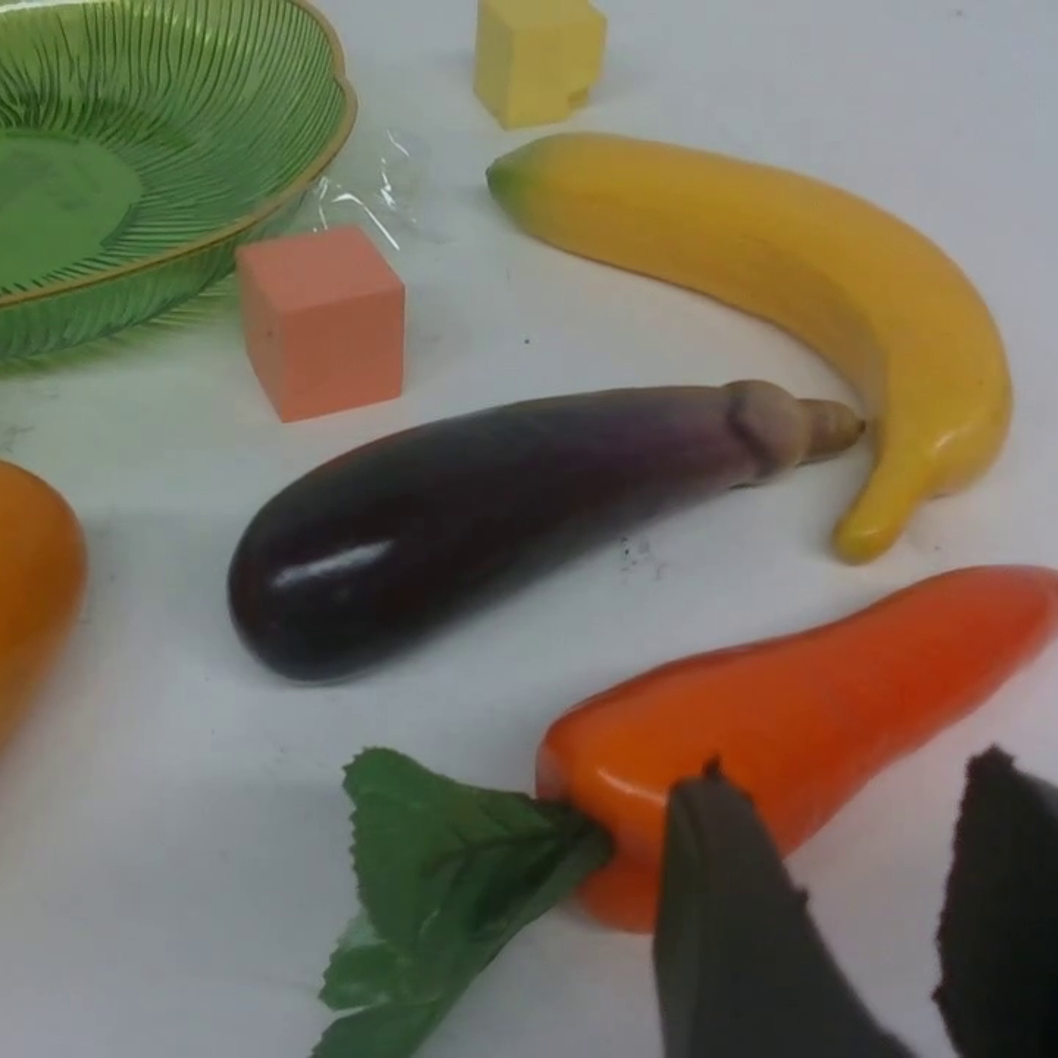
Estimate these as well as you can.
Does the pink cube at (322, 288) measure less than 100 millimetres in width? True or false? true
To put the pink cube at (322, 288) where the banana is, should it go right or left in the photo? right
